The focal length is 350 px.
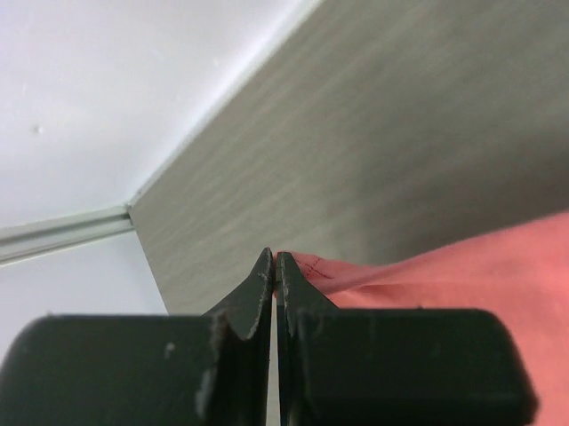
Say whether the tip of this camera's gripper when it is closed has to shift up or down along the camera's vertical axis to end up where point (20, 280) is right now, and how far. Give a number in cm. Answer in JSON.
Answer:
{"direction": "down", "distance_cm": 5.1}

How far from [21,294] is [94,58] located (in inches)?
11.73

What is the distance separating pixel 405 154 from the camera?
176mm

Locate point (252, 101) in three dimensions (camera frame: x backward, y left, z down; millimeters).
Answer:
(-239, 22, -78)

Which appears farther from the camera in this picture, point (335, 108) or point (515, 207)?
point (335, 108)

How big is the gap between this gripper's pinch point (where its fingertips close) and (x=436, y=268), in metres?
0.085

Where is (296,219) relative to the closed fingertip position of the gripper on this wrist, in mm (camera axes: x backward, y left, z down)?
(-86, -11, -15)

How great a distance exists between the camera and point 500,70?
14.2 centimetres

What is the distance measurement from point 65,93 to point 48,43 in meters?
0.042

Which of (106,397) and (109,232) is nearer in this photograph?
(106,397)

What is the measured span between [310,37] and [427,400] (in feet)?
0.678

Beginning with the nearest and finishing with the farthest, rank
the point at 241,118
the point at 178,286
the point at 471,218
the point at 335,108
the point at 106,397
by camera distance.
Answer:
the point at 106,397, the point at 471,218, the point at 335,108, the point at 241,118, the point at 178,286

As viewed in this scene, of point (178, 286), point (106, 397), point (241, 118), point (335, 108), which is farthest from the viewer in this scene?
point (178, 286)

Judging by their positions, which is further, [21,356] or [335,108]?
[335,108]

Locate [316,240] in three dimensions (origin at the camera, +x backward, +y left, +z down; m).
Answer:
(-0.228, -0.020, 0.017)

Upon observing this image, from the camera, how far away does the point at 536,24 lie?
0.433 ft

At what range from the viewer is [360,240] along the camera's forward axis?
8.07 inches

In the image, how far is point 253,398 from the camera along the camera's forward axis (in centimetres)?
6.2

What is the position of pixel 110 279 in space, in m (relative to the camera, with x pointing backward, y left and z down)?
(-0.424, 0.214, 0.079)

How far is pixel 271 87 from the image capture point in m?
0.226

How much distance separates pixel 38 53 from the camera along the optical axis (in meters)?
0.172

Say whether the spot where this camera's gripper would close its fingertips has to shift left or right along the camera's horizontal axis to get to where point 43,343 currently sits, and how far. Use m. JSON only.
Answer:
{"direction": "left", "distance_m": 0.019}

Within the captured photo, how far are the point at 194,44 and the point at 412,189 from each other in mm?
154

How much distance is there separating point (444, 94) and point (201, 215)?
21.9 cm

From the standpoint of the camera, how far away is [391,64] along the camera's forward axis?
0.172 meters

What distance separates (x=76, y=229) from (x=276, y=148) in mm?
299

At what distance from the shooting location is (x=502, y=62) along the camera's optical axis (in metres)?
0.141
